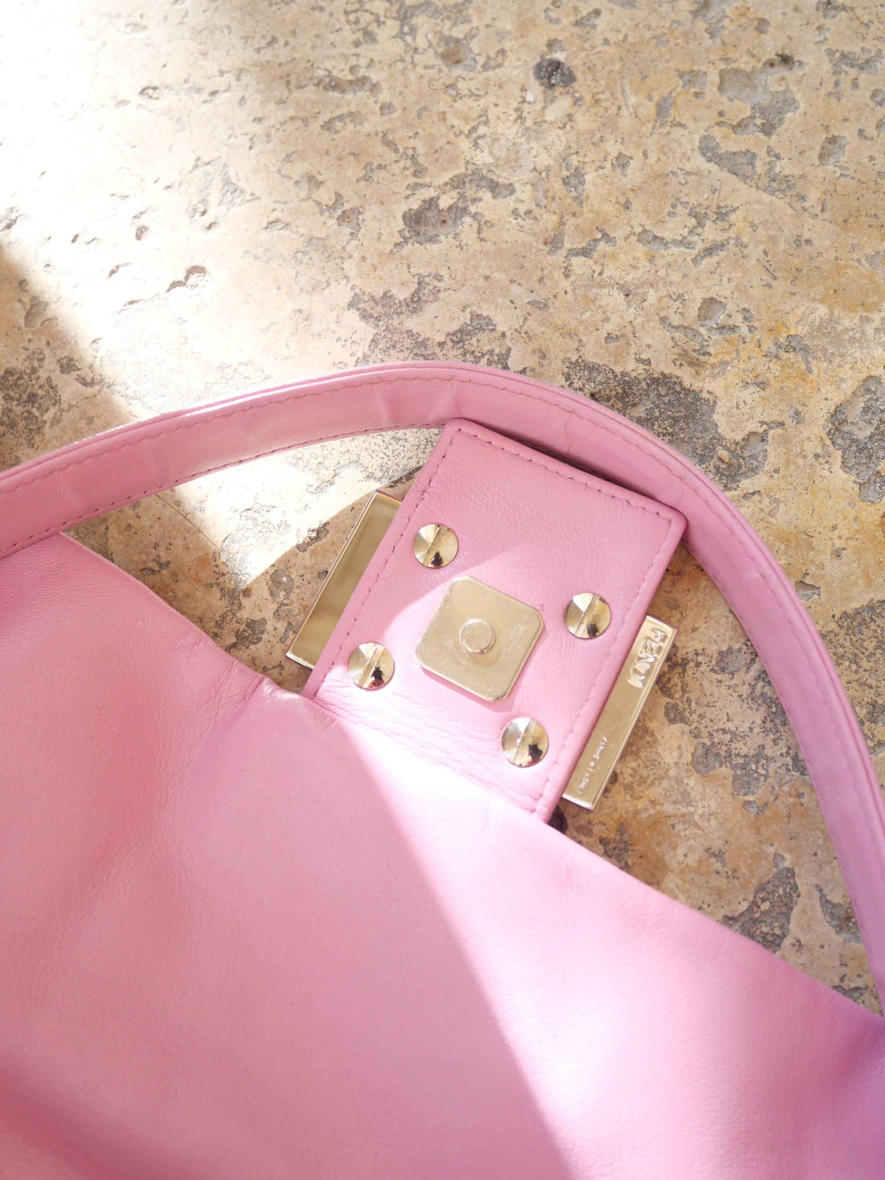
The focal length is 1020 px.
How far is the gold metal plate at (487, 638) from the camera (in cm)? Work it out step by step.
Opposite edges: (502, 592), (455, 684)
Real span ≈ 2.1 cm
Span in pixels = √((502 − 455)² + (684 − 592)²) = 103 px
Distance = focal length × real span / span in pixels = 1020 × 2.1 / 103 = 20.8 cm
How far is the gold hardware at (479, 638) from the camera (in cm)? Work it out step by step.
Opposite edges: (503, 592), (456, 685)
Real span ≈ 2.1 cm
Span in pixels = √((503 − 456)² + (685 − 592)²) = 104 px
Distance = focal length × real span / span in pixels = 1020 × 2.1 / 104 = 20.6 cm
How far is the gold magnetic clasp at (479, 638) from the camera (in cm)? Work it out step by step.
Opposite edges: (503, 592), (455, 685)
Real span ≈ 2.1 cm
Span in pixels = √((503 − 455)² + (685 − 592)²) = 105 px
Distance = focal length × real span / span in pixels = 1020 × 2.1 / 105 = 20.4 cm
